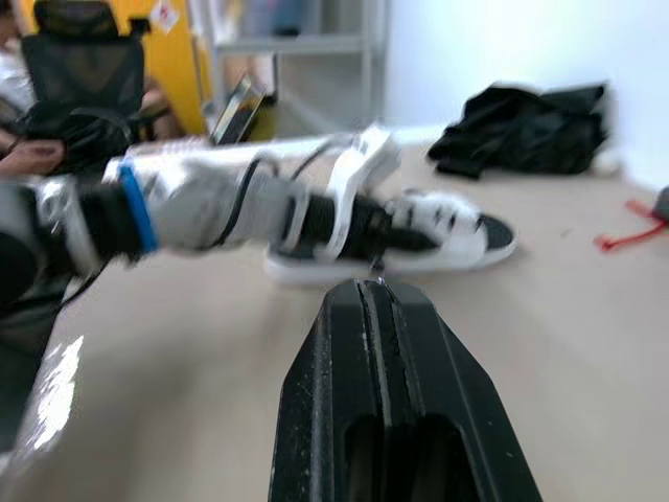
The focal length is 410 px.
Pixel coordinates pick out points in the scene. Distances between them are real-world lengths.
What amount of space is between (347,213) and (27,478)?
10.65 inches

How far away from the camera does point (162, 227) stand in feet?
0.945

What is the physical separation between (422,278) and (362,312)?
0.337 m

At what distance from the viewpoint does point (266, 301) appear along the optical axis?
37.6cm

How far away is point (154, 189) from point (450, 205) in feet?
0.875

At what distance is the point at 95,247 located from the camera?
0.890 ft

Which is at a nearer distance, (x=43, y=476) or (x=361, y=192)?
(x=43, y=476)

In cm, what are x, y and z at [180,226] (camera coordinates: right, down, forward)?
(-11.1, -1.9, 29.2)

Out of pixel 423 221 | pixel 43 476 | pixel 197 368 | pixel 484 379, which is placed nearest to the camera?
pixel 484 379

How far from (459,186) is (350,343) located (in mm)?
600

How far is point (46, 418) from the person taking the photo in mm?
275

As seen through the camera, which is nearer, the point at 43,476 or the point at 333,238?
the point at 43,476

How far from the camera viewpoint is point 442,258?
1.326 feet

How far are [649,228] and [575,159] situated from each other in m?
0.200

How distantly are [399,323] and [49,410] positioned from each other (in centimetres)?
31.2

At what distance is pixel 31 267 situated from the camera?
24.6 cm

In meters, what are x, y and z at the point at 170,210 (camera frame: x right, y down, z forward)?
(-0.115, -0.029, 0.285)

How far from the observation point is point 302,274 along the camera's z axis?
1.286 ft

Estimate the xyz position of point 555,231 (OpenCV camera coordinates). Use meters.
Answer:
(0.262, -0.025, 0.489)

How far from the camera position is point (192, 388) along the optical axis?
0.961 ft

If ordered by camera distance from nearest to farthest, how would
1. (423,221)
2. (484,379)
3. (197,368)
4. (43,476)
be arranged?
1. (484,379)
2. (43,476)
3. (197,368)
4. (423,221)

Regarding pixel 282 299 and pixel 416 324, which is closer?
pixel 416 324

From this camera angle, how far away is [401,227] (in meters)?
0.378
